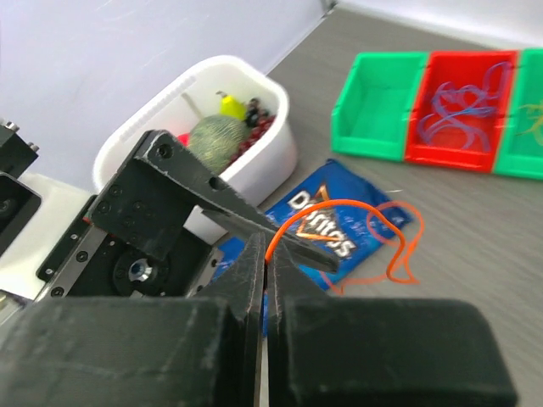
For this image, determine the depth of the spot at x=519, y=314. 39.4 cm
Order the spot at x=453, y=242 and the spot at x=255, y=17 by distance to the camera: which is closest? The spot at x=453, y=242
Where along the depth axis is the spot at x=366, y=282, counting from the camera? 47.7 cm
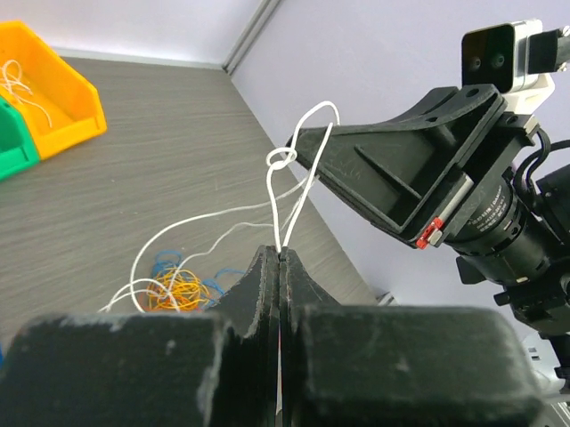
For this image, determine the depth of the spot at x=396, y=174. 20.2 cm
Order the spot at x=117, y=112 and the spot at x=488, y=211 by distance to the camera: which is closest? The spot at x=488, y=211
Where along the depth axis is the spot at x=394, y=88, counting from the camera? 71.1 cm
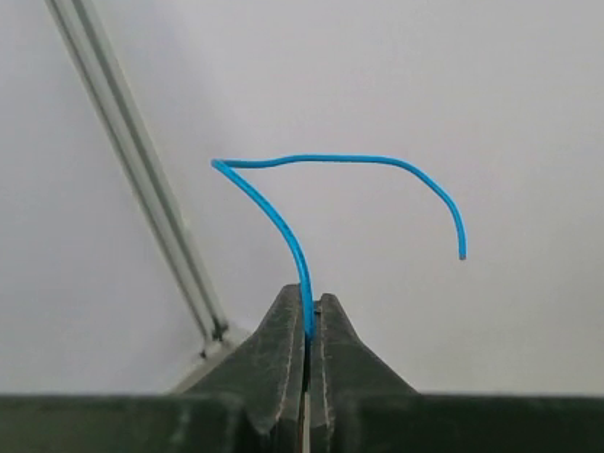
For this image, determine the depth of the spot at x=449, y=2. 30.3 cm
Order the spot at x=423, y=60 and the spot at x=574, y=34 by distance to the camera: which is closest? The spot at x=574, y=34
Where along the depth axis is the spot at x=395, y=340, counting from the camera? 51.1 cm
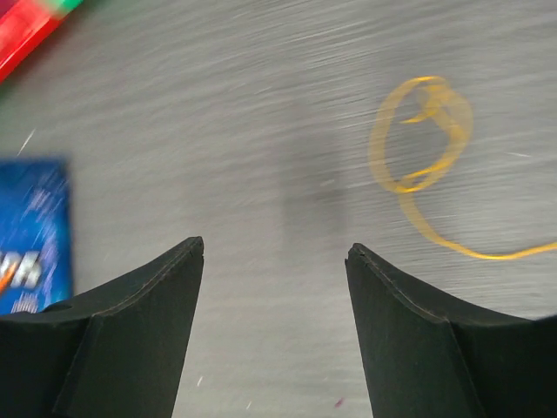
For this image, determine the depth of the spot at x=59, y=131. 33.1 cm
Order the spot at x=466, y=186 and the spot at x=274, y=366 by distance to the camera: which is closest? The spot at x=466, y=186
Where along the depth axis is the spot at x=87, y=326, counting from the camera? 6.2 cm
